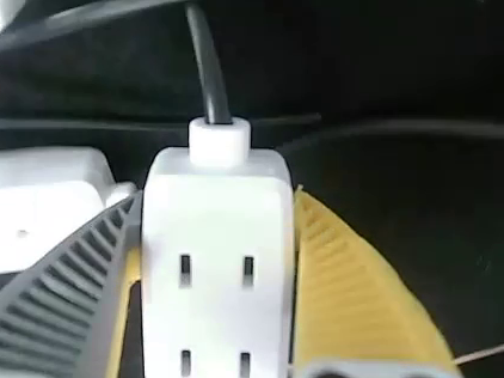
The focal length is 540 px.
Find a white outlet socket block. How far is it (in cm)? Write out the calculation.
Location: (219, 224)
Edge pixels: (142, 257), (293, 257)
Size in pixels = 293 - 142 = 151 px
Real size: about 3.2 cm
Depth = focal length * real size / size in pixels = 540 * 3.2 / 151 = 11.4 cm
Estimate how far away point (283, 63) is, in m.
0.142
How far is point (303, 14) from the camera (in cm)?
13.4
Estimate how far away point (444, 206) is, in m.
0.169
